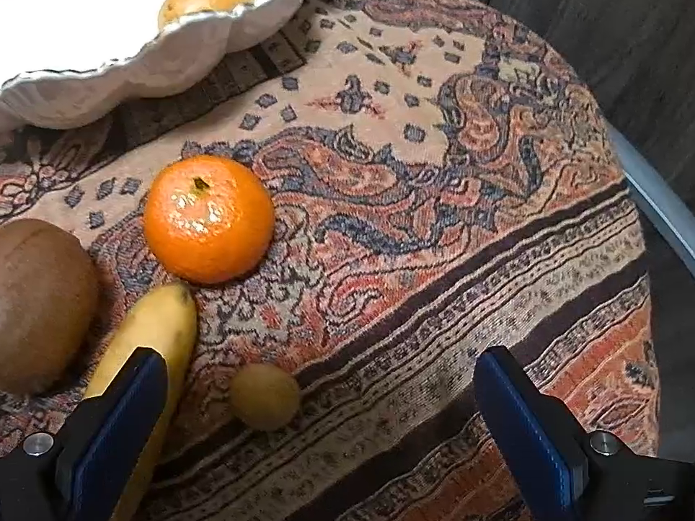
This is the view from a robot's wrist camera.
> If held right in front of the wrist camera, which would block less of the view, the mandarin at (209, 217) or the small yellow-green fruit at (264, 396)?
The small yellow-green fruit.
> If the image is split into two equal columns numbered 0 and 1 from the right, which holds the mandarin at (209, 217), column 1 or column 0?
Column 1.
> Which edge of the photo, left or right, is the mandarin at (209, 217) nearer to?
Left.
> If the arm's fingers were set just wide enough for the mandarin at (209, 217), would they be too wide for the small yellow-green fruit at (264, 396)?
Yes.
